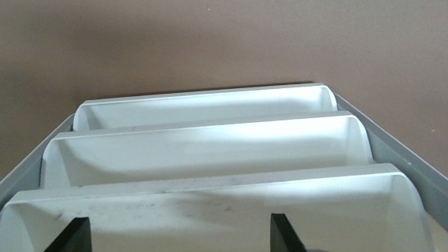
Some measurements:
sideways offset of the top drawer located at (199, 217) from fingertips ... Right 9 millimeters
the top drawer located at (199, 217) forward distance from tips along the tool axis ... 32 millimeters
